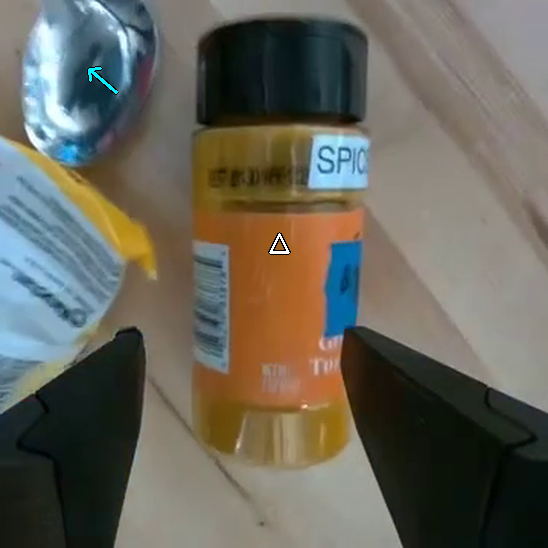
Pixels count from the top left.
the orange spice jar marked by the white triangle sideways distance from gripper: right: 0.6 cm
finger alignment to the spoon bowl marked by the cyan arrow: left: 4.3 cm / up: 5.9 cm
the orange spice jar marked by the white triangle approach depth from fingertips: 1.6 cm
